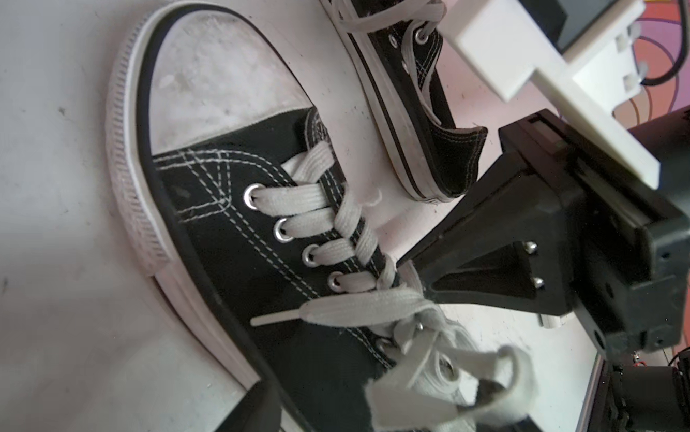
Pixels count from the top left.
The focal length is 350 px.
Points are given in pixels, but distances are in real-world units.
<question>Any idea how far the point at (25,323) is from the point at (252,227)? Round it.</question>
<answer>7 cm</answer>
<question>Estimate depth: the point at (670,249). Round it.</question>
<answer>11 cm</answer>
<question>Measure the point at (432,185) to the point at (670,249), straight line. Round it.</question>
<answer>13 cm</answer>
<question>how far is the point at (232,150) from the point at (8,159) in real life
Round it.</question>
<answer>7 cm</answer>
